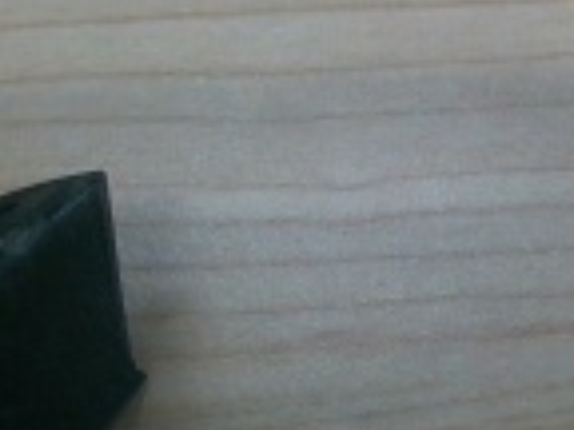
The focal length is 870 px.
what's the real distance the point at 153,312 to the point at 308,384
0.8 inches
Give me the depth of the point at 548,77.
4.3 inches
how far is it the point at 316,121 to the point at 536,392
1.7 inches
